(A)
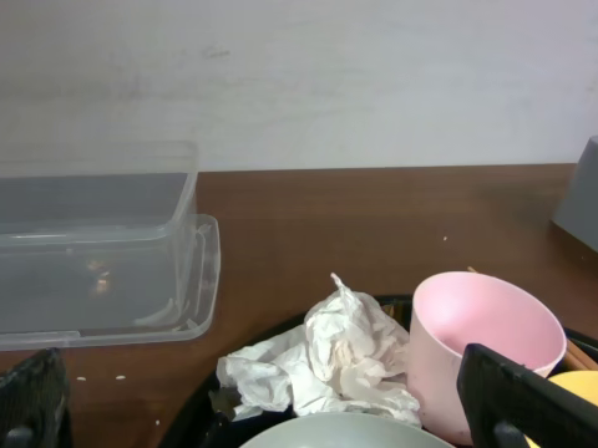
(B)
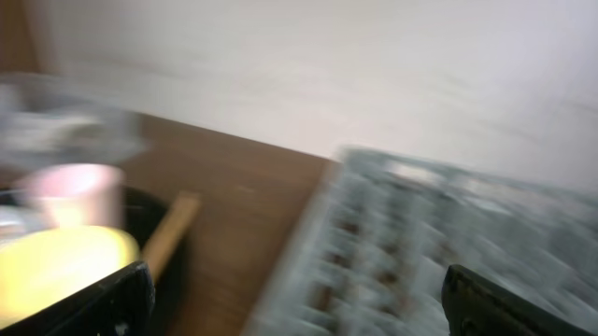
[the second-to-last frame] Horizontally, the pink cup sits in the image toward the right.
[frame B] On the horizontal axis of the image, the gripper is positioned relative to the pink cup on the right.
